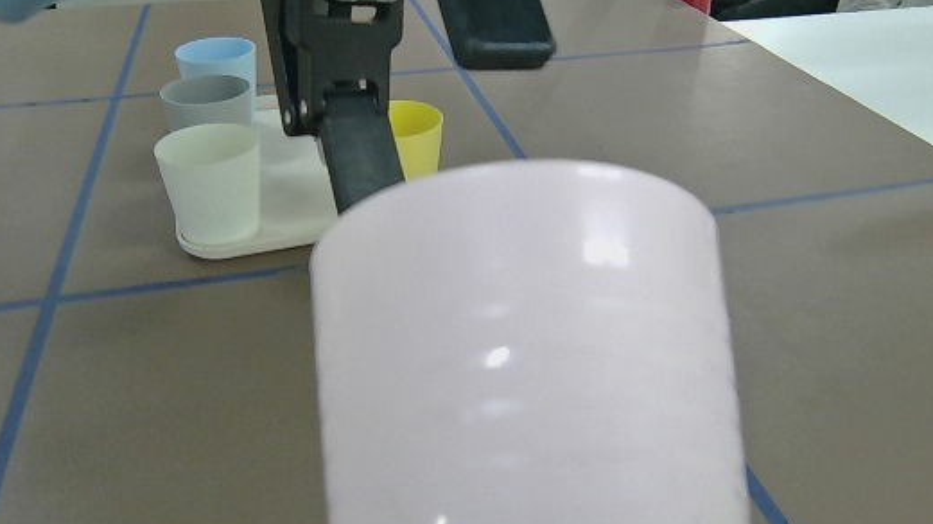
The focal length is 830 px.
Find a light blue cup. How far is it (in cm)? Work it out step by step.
Location: (201, 56)
Endpoints: (180, 70), (255, 70)
Apparent span = 255 - 180 = 75 px
True span ≈ 7.0 cm
Depth = focal length × true span / apparent span = 830 × 7.0 / 75 = 77.5 cm
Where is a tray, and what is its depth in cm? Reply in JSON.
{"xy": [296, 203], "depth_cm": 71.4}
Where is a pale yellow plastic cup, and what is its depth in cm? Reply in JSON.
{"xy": [417, 122], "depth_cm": 68.6}
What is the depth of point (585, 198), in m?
0.124
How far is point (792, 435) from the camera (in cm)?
47.6
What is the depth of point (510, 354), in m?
0.116
